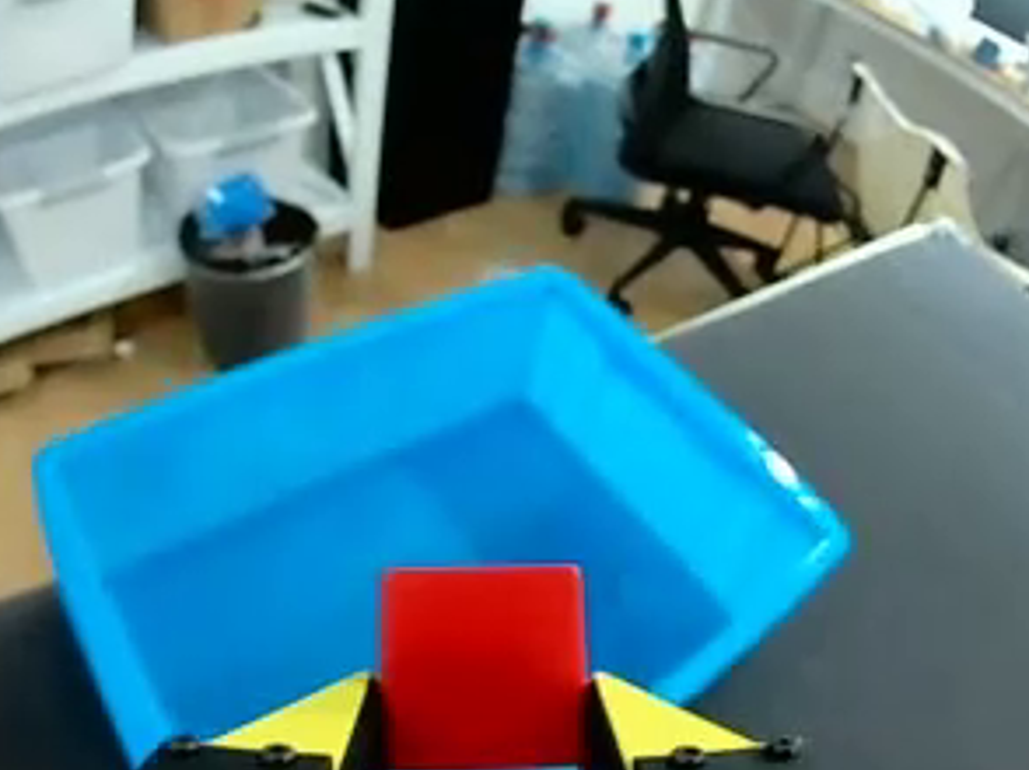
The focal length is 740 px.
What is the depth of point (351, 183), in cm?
143.3
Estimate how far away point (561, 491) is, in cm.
32.1
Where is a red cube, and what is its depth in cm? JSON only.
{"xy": [481, 663], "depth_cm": 11.9}
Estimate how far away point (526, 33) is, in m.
1.776
